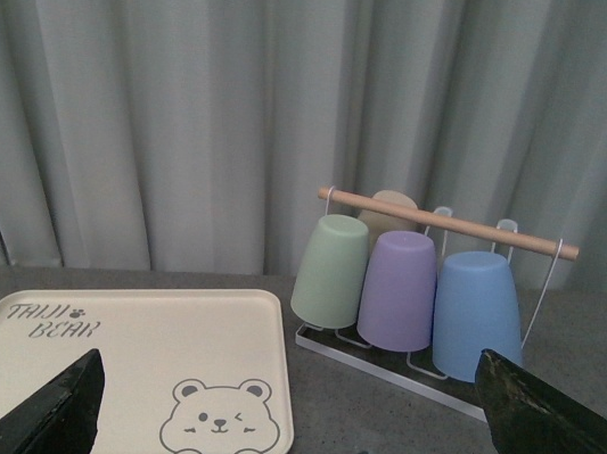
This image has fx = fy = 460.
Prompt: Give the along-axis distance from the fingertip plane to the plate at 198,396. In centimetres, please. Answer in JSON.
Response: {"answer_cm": 26.2}

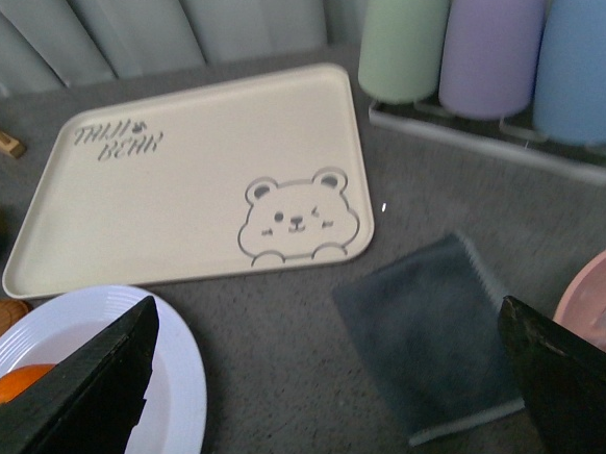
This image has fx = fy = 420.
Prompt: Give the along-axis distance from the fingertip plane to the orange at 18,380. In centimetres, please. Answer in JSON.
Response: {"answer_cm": 12.3}

